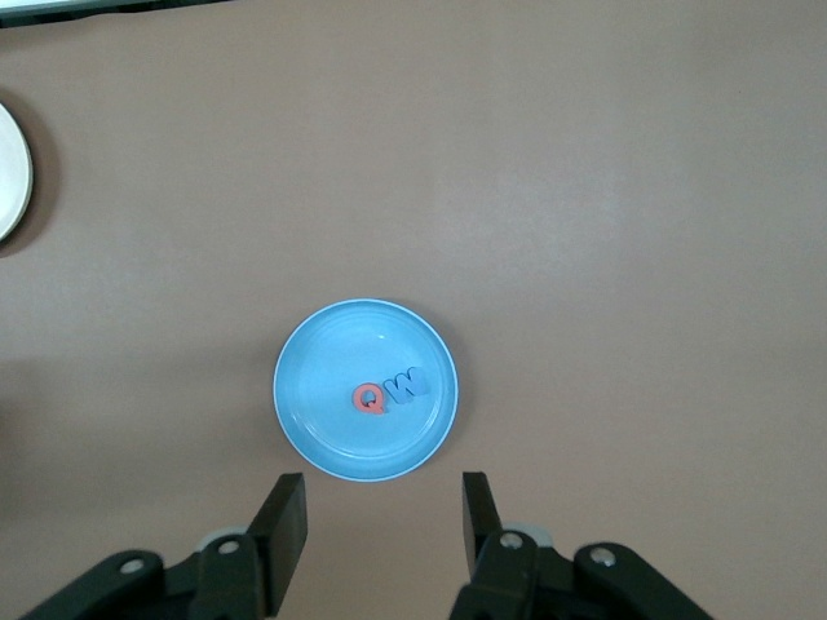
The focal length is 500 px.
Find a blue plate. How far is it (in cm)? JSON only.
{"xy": [366, 390], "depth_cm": 54.9}
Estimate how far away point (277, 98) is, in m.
0.541
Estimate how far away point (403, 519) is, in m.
0.565
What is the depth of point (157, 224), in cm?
55.5
